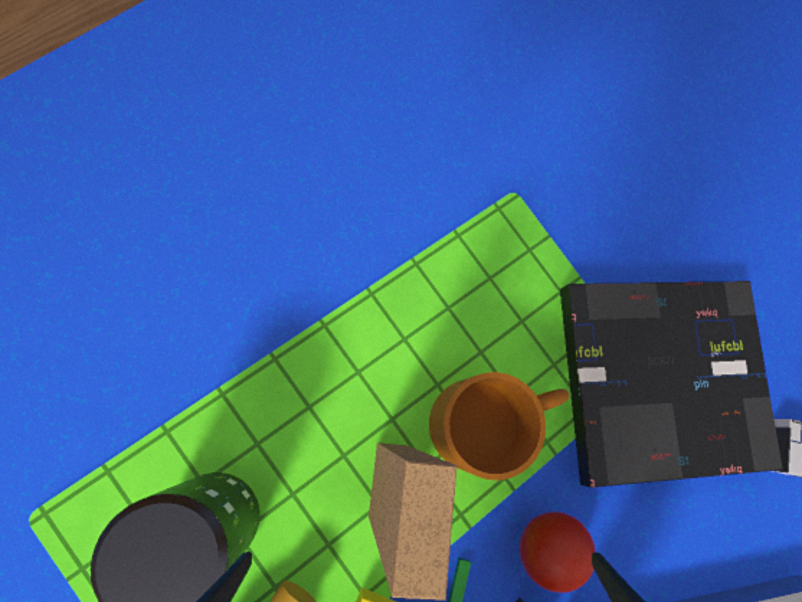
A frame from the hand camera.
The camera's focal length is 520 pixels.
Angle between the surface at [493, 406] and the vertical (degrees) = 90°
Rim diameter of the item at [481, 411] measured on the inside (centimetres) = 6.7 centimeters
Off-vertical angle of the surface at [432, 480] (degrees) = 90°
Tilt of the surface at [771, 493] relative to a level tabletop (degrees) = 0°
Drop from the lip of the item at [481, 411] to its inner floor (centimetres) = 5.4 centimeters
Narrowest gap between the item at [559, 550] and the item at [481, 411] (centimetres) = 4.6 centimeters
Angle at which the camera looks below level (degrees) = 76°
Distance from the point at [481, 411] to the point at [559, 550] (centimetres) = 11.7 centimeters
